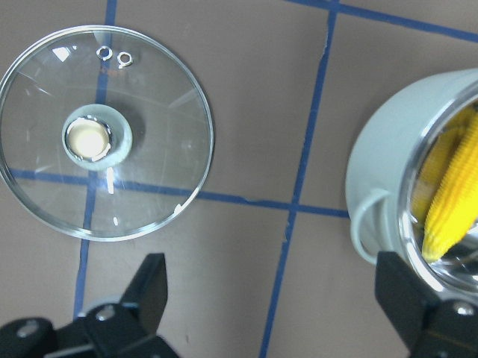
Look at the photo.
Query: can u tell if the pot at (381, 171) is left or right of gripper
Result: Right, as far as I can tell.
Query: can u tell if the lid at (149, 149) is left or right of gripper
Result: Left, as far as I can tell.
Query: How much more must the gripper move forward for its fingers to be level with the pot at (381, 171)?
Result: 16.2 cm.
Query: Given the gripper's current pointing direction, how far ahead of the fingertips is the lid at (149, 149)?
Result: It's 24.5 cm.
